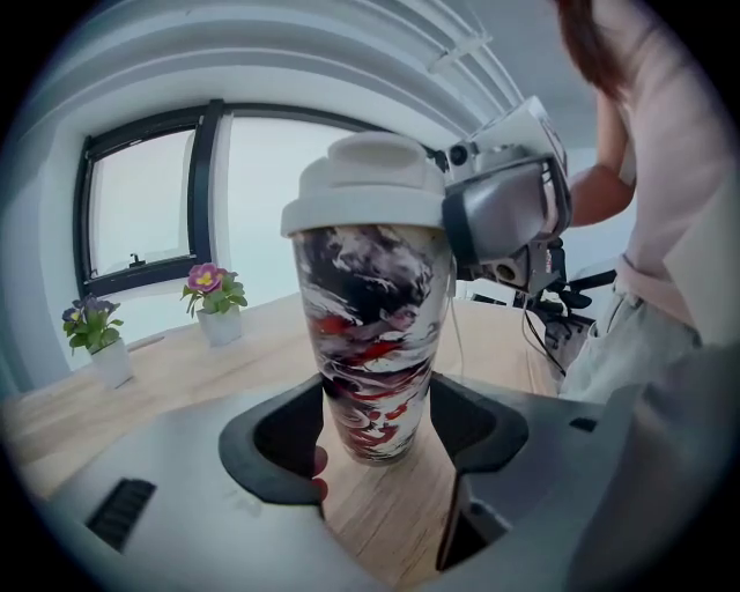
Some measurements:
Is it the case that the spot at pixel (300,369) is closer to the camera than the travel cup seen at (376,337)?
no
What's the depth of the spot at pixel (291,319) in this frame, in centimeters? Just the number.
38.8
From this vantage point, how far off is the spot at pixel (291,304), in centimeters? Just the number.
49.7
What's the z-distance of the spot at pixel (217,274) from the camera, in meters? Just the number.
0.251
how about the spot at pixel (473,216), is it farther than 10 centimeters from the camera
no
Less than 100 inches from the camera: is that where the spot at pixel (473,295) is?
yes
